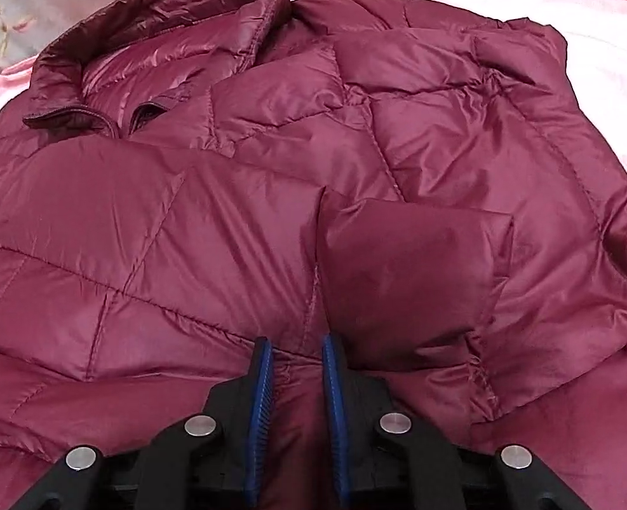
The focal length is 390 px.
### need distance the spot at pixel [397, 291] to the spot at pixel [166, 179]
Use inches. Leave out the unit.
3.7

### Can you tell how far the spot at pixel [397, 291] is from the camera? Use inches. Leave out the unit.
4.2

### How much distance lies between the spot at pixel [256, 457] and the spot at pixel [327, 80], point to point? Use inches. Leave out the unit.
5.6

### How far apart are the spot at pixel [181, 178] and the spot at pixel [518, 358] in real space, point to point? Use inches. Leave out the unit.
5.1

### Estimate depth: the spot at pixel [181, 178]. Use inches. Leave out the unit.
5.5

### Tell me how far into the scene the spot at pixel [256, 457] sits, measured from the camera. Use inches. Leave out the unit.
2.7

